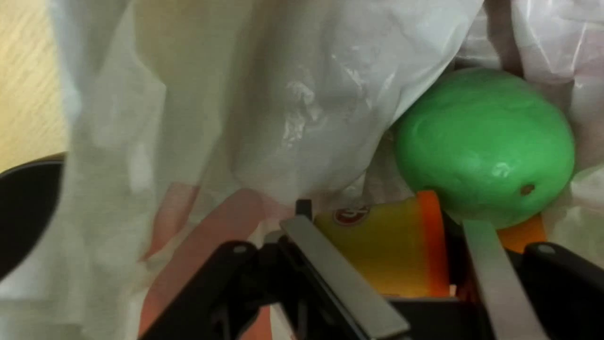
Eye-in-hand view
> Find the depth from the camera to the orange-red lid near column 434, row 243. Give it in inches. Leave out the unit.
4.9
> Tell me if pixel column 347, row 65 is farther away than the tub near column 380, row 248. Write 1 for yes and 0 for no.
1
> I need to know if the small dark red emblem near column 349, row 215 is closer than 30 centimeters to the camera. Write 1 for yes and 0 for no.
1
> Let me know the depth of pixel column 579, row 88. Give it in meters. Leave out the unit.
0.181
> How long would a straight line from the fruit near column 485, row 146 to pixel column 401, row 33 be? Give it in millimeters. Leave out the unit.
64
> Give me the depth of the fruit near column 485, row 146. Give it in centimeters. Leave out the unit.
14.9
